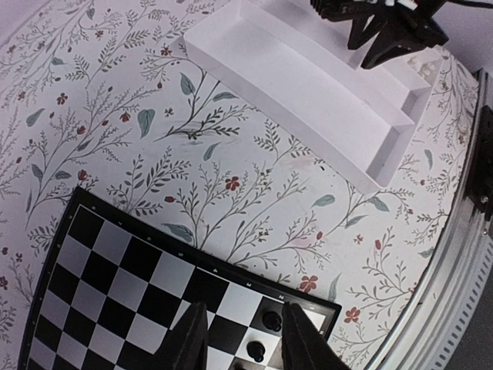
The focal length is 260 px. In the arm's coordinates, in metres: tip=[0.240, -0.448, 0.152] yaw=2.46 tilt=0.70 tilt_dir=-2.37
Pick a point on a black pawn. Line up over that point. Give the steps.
Black pawn: pixel (256, 350)
Where the gripper would land: (231, 277)
Gap right in the picture ~ 0.021 m
Gap up in the picture ~ -0.068 m
Picture right, in the arm's axes = (cos(yaw), sin(yaw)) = (cos(2.46), sin(2.46)) = (-0.777, 0.630)
Picture up, in the arm's axes = (-sin(yaw), cos(yaw)) = (-0.630, -0.777)
Move = gap right * picture right + gap up * picture up = 0.021 * (-0.777, 0.630) + (-0.068) * (-0.630, -0.777) = (0.027, 0.066) m
Target = tip + move = (0.240, -0.448) + (0.027, 0.066) = (0.267, -0.382) m
Length of the move = sqrt(0.027**2 + 0.066**2) = 0.071 m
Lined up before moving (within 0.02 m)? 0.071 >= 0.02, so no
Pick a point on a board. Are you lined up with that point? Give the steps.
Board: pixel (119, 281)
Where the gripper would land: (231, 277)
Gap right in the picture ~ -0.101 m
Gap up in the picture ~ -0.009 m
Picture right, in the arm's axes = (cos(yaw), sin(yaw)) = (cos(2.46), sin(2.46)) = (-0.777, 0.630)
Picture up, in the arm's axes = (-sin(yaw), cos(yaw)) = (-0.630, -0.777)
Move = gap right * picture right + gap up * picture up = -0.101 * (-0.777, 0.630) + (-0.009) * (-0.630, -0.777) = (0.084, -0.057) m
Target = tip + move = (0.240, -0.448) + (0.084, -0.057) = (0.324, -0.505) m
Length of the move = sqrt(0.084**2 + (-0.057)**2) = 0.102 m
Lined up (within 0.02 m)? 0.102 >= 0.02, so no
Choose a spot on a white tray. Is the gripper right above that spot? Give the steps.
White tray: pixel (281, 57)
Where the gripper would land: (231, 277)
Gap right in the picture ~ 0.057 m
Gap up in the picture ~ 0.244 m
Picture right, in the arm's axes = (cos(yaw), sin(yaw)) = (cos(2.46), sin(2.46)) = (-0.777, 0.630)
Picture up, in the arm's axes = (-sin(yaw), cos(yaw)) = (-0.630, -0.777)
Move = gap right * picture right + gap up * picture up = 0.057 * (-0.777, 0.630) + 0.244 * (-0.630, -0.777) = (-0.198, -0.154) m
Target = tip + move = (0.240, -0.448) + (-0.198, -0.154) = (0.042, -0.602) m
Length of the move = sqrt((-0.198)**2 + (-0.154)**2) = 0.251 m
Lined up (within 0.02 m)? 0.251 >= 0.02, so no
